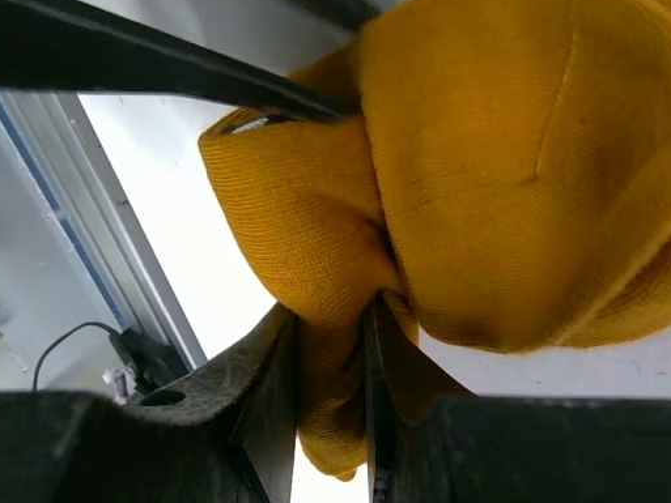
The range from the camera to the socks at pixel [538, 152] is 0.098 m.
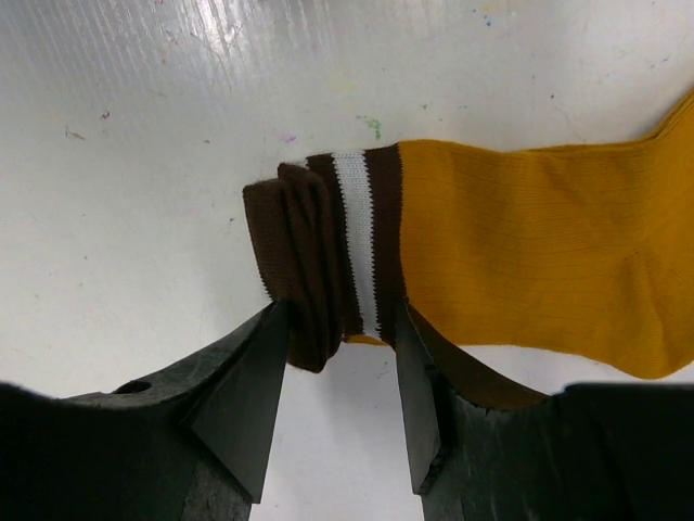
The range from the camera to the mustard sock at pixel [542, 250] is 0.156 m.
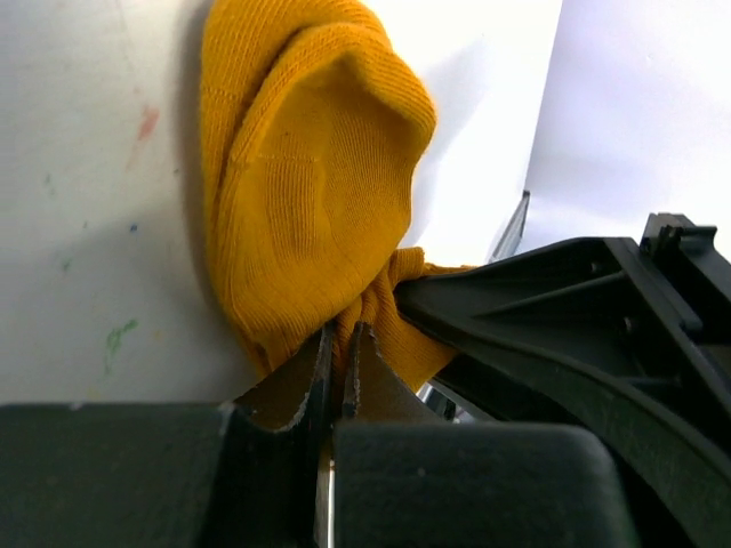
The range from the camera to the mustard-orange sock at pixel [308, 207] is 0.113 m.
